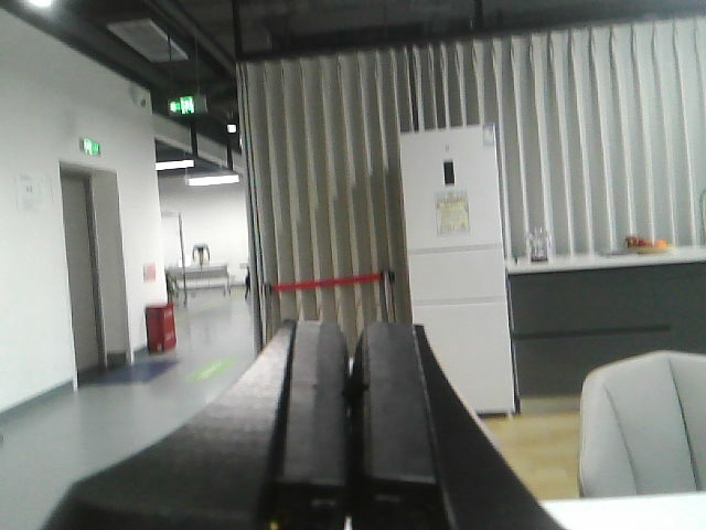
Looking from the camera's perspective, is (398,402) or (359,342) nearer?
(398,402)

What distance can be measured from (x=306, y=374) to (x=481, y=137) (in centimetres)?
356.6

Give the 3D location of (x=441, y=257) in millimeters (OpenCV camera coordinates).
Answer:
(573, 112, 3528)

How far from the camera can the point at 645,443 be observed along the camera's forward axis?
1.068m

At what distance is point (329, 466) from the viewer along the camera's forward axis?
0.074 m

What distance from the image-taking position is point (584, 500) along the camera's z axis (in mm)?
911

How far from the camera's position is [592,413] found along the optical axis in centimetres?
107.8

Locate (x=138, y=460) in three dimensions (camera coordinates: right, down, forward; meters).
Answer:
(-0.027, 0.028, 0.069)

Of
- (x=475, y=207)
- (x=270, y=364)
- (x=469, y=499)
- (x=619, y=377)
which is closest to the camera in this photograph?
(x=469, y=499)

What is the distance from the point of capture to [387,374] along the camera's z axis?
9.3 centimetres

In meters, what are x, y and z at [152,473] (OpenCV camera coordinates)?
(-0.025, 0.028, 0.067)

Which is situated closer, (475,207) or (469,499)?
(469,499)

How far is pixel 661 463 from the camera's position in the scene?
1.060 meters

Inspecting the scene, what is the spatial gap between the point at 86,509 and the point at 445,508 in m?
0.042

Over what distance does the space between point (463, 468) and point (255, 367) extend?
37 millimetres

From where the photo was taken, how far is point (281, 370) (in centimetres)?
9.2

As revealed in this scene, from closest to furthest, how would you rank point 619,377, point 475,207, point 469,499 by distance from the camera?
point 469,499 < point 619,377 < point 475,207

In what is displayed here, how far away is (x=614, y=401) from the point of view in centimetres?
109.4

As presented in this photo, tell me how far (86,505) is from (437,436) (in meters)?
0.046

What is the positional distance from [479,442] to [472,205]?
3.510 metres

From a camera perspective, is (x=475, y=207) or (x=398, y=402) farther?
(x=475, y=207)

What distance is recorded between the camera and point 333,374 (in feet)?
0.313
